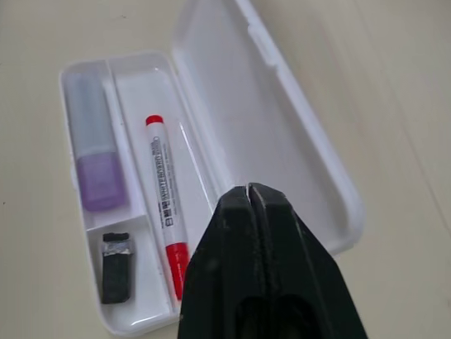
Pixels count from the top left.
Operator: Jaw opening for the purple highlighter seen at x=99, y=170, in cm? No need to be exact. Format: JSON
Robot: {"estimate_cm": 3}
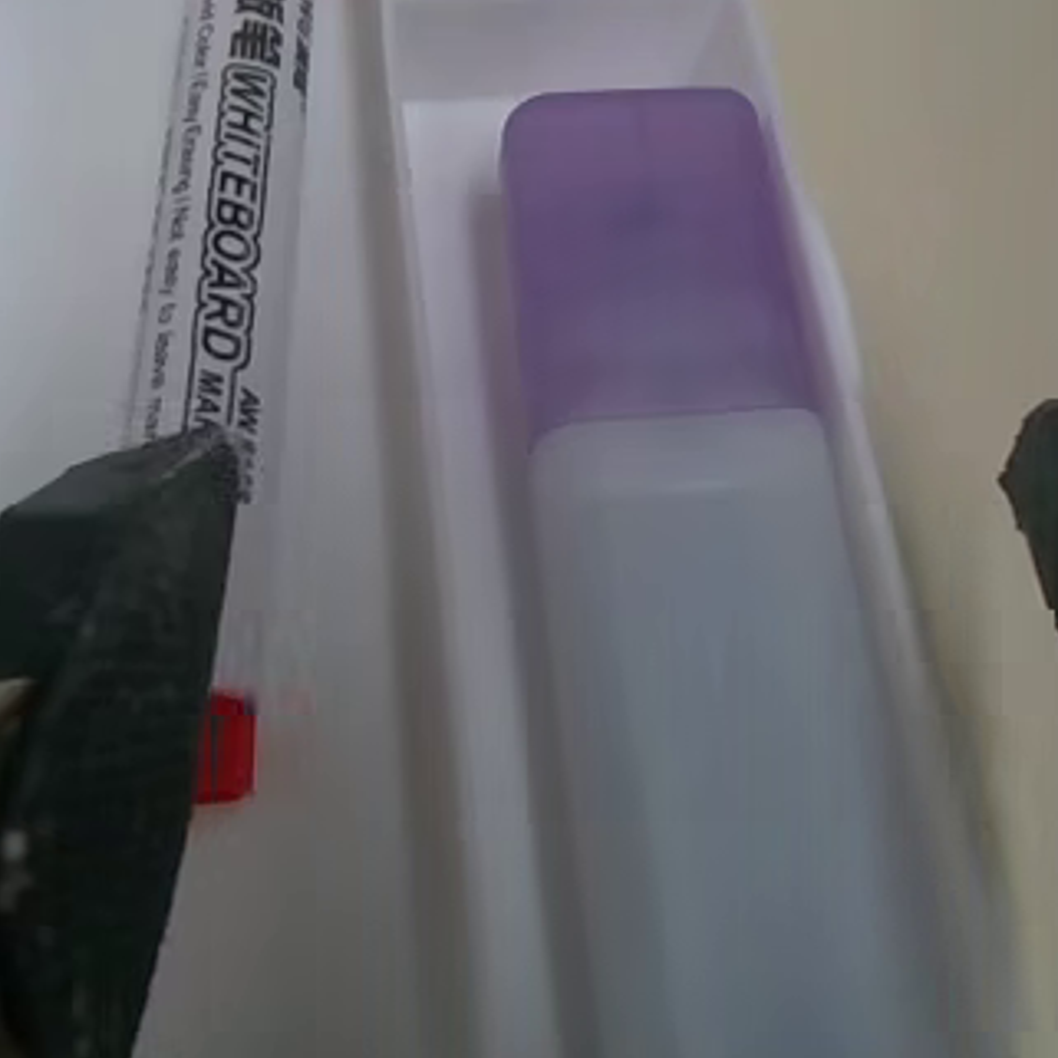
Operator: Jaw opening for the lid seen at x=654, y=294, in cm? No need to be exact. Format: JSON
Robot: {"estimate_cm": 3}
